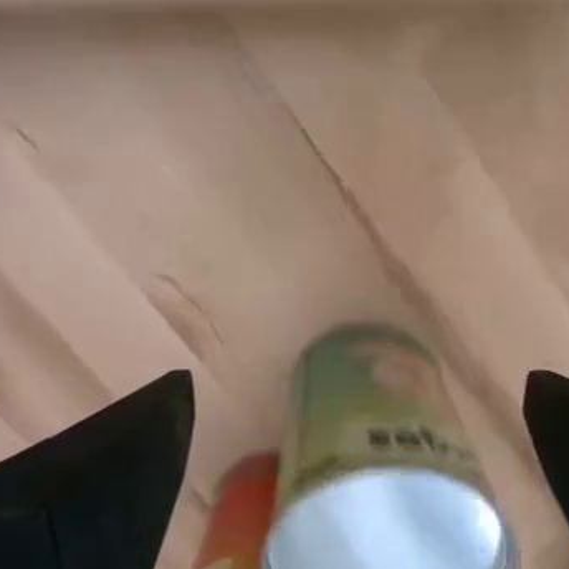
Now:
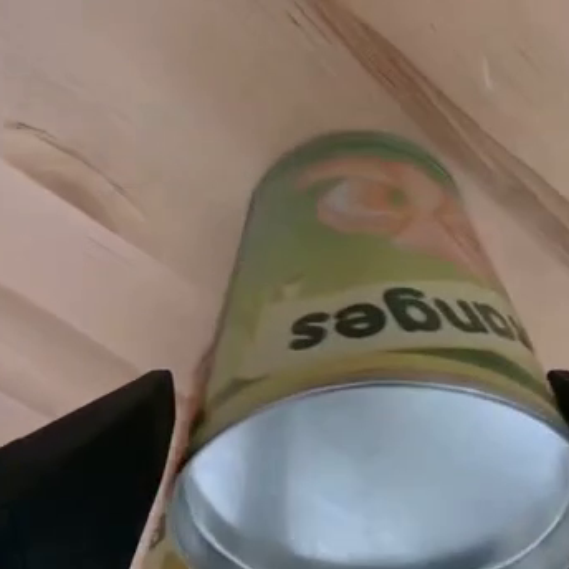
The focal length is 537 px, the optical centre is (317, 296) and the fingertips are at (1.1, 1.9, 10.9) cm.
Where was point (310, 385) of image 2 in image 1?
[379, 468]
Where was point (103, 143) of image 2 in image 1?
[217, 300]
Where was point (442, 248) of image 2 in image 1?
[440, 409]
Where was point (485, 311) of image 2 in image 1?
[464, 451]
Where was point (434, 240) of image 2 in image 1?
[435, 403]
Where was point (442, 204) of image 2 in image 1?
[437, 383]
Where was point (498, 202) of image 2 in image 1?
[466, 389]
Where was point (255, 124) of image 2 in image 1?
[317, 305]
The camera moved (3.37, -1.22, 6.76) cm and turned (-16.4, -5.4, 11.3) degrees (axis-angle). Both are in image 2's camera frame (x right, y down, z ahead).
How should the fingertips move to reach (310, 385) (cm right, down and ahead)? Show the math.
In image 1: (379, 468)
Lens distortion: small
Corrected for the turn = (379, 468) rotated by (16.4, 5.4, -11.3) degrees = (444, 291)
Disparity in x = 444 - 310 = 134 px
Pixels from centre = 444 - 317 = 127 px
Depth = (focal length * move right - pixels from centre * move ahead) / disparity = (537 * 3.37 - 127 * 6.76) / 134 = (1809.69 - 858.52) / 134 = 951.17 / 134 = 7.1 cm
Right of the camera = (x - centre x) * depth / focal length = (310 - 317) * 7.1 / 537 = -0.1 cm
Down from the camera = (y - centre y) * depth / focal length = (385 - 296) * 7.1 / 537 = 1.2 cm
Offset = (right, down, depth) - fingertips = (-0.1, 1.2, 7.1) - (1.1, 1.9, 10.9) = (-1.2, -0.7, -3.8) cm
Would closing now pinch that exact spot? no
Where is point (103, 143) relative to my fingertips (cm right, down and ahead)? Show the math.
In image 1: (217, 300)
Lens distortion: small
Corrected for the turn = (217, 300) rotated by (16.4, 5.4, -11.3) degrees = (253, 160)
Disparity in x = 253 - 103 = 150 px
Pixels from centre = 253 - 317 = -64 px
Depth = (focal length * move right - pixels from centre * move ahead) / disparity = (537 * 3.37 - (-64) * 6.76) / 150 = (1809.69 - (-432.64)) / 150 = 2242.33 / 150 = 14.9 cm
Right of the camera = (x - centre x) * depth / focal length = (103 - 317) * 14.9 / 537 = -5.9 cm
Down from the camera = (y - centre y) * depth / focal length = (143 - 296) * 14.9 / 537 = -4.2 cm
Offset = (right, down, depth) - fingertips = (-5.9, -4.2, 14.9) - (1.1, 1.9, 10.9) = (-7.0, -6.1, 4.0) cm
Would closing now pinch that exact spot? no
